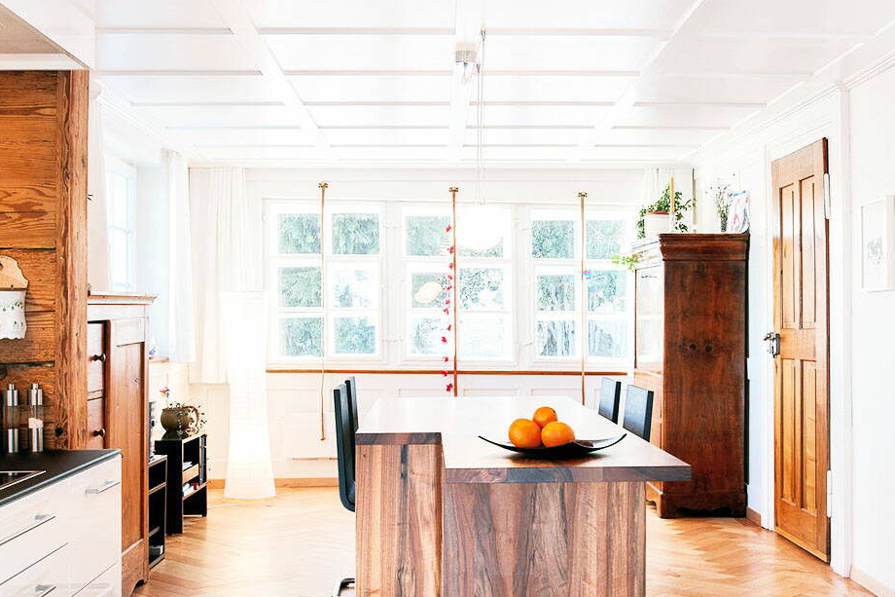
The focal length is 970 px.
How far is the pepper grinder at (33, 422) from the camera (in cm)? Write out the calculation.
Edge pixels: (35, 383), (35, 453)
Physical size ≈ 20.1 cm
Size in the image = 453 - 383 = 70 px
Depth = focal length × physical size / size in the image = 970 × 20.1 / 70 = 278.5 cm
